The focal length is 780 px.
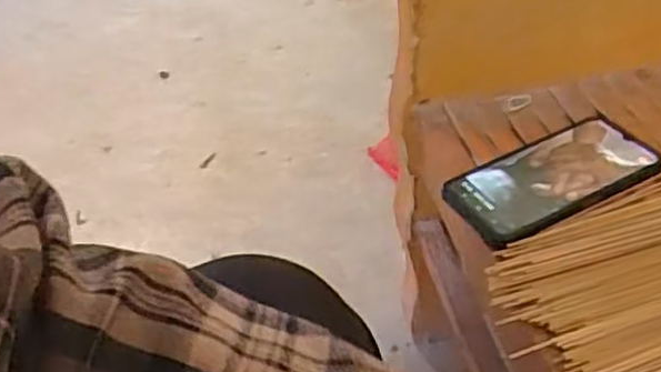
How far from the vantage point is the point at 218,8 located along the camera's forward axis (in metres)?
1.67

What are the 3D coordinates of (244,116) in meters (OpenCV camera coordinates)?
(-0.149, -0.122, 1.349)

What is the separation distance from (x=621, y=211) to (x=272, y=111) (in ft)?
2.80

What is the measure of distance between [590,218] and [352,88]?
1017 mm

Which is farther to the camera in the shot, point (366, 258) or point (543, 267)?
point (366, 258)

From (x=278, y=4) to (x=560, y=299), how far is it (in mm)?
1262

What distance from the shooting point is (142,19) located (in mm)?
1718

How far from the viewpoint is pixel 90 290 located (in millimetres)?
274

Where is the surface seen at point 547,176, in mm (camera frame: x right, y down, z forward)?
(168, -8, 605)

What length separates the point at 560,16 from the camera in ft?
2.20

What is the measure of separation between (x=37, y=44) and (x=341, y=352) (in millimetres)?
1605

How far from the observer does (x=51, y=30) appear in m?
1.71

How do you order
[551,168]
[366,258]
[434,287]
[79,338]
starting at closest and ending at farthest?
[79,338]
[551,168]
[434,287]
[366,258]

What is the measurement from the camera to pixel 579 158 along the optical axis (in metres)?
0.62

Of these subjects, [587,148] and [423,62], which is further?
[423,62]

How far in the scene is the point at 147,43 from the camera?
1635 millimetres

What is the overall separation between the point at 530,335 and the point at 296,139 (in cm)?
81.9

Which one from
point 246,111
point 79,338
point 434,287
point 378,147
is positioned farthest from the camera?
point 246,111

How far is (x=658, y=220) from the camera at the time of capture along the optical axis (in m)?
0.57

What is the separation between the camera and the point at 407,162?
0.78m

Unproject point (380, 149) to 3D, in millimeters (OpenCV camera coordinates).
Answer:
(79, -58, 1230)

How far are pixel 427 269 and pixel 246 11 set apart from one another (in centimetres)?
100.3

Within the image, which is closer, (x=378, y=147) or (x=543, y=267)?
(x=543, y=267)
